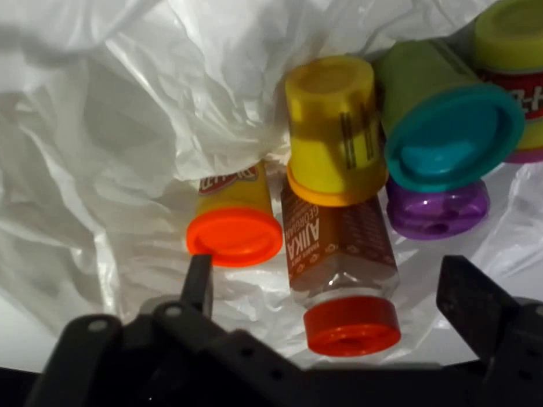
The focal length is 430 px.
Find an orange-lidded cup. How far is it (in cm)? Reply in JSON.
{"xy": [239, 232], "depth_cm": 21.5}
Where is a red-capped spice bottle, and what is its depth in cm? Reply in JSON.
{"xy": [341, 255], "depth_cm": 20.2}
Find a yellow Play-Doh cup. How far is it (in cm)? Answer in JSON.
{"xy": [541, 81], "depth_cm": 16.1}
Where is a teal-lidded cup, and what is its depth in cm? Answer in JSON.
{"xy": [454, 136], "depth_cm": 16.3}
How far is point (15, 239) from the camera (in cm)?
14.4
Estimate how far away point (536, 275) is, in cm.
39.1
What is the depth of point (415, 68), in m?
0.168
